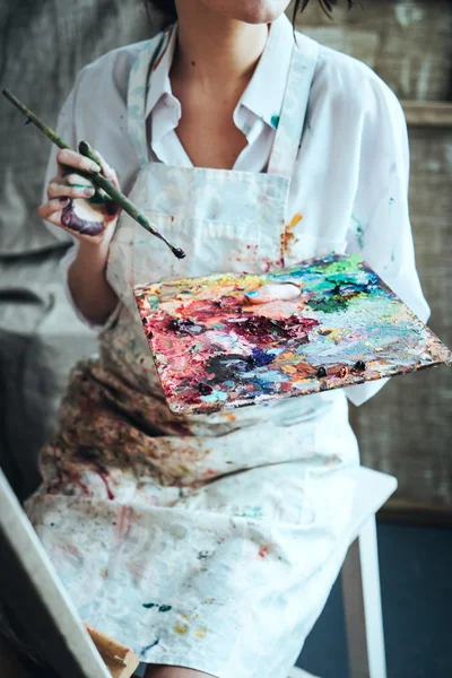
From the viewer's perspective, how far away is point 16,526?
18.5 inches

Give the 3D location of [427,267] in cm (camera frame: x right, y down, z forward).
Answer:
(36, -13, 142)

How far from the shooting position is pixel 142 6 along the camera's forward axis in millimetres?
1140

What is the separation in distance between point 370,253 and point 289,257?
12 cm

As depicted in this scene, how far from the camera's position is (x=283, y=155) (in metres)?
0.96

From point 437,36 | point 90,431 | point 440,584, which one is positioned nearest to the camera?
point 90,431

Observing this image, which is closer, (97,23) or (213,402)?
(213,402)

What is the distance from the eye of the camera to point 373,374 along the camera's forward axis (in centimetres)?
71

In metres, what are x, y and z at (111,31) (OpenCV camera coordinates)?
(-0.17, -0.45, 1.16)

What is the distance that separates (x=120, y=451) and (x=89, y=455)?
4 cm

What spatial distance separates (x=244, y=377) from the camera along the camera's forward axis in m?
0.72

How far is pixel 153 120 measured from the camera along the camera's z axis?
3.29ft

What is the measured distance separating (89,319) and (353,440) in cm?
40

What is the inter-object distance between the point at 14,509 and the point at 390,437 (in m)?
1.21

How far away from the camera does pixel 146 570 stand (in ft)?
2.91

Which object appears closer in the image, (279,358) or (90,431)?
(279,358)

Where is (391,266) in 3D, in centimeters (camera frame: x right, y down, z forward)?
(21, -9, 101)

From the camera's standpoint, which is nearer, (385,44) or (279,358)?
(279,358)

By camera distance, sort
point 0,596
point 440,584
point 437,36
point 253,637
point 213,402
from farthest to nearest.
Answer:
1. point 440,584
2. point 437,36
3. point 253,637
4. point 213,402
5. point 0,596

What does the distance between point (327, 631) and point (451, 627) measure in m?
0.24

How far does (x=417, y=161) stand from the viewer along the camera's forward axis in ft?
4.41

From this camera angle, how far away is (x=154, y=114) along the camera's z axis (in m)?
1.00

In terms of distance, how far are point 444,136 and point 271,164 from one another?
485mm
